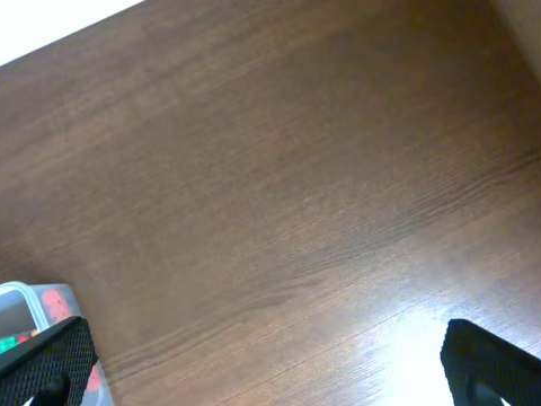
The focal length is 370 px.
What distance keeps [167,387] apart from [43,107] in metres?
0.375

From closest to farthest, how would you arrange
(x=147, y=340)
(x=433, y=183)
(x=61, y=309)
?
(x=61, y=309)
(x=147, y=340)
(x=433, y=183)

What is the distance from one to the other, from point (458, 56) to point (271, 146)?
0.273 m

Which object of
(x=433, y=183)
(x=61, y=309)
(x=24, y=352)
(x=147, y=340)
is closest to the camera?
(x=24, y=352)

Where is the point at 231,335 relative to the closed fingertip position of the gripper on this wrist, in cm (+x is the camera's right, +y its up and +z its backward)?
(-4.4, -12.1, -33.4)

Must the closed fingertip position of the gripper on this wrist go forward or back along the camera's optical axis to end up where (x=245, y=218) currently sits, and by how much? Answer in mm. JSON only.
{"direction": "forward", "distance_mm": 350}

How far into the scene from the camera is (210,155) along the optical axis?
452mm

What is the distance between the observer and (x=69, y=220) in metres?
0.438

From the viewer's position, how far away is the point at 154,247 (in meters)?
0.438

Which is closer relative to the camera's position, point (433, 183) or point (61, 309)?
point (61, 309)

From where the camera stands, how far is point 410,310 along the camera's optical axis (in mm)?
439

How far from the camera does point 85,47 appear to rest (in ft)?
1.520

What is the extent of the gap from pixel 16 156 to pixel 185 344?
0.312 metres

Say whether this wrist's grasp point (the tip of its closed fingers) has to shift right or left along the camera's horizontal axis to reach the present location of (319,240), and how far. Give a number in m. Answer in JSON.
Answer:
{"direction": "right", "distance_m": 0.061}

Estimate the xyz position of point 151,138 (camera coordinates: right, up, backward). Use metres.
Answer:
(-0.148, 0.081, -0.453)

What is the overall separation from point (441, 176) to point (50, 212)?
0.484 m

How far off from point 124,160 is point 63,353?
0.401 m

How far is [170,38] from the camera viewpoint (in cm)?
46.8

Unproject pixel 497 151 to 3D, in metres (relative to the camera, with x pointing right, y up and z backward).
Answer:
(0.287, 0.065, -0.464)

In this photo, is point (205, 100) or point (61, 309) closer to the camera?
point (61, 309)

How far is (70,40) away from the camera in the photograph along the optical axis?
1.520ft

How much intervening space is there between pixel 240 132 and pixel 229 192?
0.077 m

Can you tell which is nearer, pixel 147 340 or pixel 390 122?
pixel 147 340

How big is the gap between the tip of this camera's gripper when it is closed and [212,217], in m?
0.356

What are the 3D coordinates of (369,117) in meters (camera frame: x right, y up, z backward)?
(0.125, 0.108, -0.464)

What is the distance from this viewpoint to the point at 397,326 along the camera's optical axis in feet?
1.432

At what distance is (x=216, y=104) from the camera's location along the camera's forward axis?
460 mm
